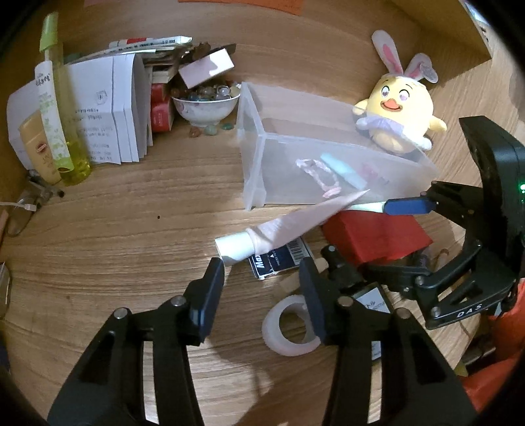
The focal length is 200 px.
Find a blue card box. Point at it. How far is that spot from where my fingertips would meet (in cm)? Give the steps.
Where the fingertips would meet: pixel (261, 264), depth ≈ 13.1 cm
Blue card box: pixel (282, 259), depth ≈ 15.0 cm
Forward = object depth - fingertip depth = 15.0 - 13.1 = 1.9 cm
Right of the fingertips ≈ 1.6 cm
Down from the fingertips ≈ 0.2 cm
Total distance = √(forward² + right² + down²) = √(1.9² + 1.6² + 0.2²) = 2.5 cm
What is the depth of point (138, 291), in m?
0.117
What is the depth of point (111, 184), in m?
0.177
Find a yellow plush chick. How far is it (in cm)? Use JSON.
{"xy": [397, 111], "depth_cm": 28.3}
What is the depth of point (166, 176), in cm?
20.0
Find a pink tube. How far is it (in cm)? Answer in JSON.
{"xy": [295, 222], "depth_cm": 15.9}
